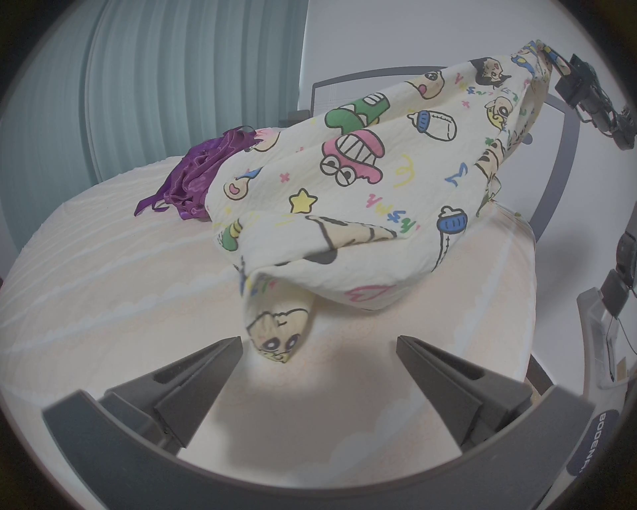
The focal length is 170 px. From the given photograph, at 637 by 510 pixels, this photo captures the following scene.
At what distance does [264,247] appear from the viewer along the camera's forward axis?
0.232 ft

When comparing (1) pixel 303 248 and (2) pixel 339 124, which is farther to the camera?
(2) pixel 339 124

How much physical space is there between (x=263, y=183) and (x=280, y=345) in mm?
114

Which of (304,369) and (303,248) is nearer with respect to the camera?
(303,248)

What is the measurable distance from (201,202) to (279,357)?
20.0 cm

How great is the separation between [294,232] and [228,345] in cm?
6.8

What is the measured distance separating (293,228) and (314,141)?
0.087m

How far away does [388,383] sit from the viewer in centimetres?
8.5

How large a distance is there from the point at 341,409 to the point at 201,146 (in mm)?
412

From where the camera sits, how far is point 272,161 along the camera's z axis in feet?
0.413

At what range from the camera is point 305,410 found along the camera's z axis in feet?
0.239

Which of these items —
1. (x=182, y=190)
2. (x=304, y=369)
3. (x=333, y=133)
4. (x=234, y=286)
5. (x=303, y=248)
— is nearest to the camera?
(x=303, y=248)

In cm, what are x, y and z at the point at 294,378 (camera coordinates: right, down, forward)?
(-1.3, 7.1, 8.7)

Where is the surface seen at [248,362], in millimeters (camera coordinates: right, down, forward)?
(-42, 65, 90)

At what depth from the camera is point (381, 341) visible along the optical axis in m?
0.107

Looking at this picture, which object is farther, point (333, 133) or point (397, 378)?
point (333, 133)

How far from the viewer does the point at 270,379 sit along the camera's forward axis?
0.084 meters

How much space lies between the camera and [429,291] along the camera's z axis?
0.143 metres

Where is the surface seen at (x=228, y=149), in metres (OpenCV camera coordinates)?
(-0.136, -0.162, 0.221)

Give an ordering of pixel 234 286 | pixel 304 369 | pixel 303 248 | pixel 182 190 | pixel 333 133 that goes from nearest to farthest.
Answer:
pixel 303 248, pixel 304 369, pixel 333 133, pixel 234 286, pixel 182 190

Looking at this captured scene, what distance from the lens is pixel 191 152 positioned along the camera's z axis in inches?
10.07

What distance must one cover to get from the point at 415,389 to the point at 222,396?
115mm

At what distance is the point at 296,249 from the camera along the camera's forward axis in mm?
68
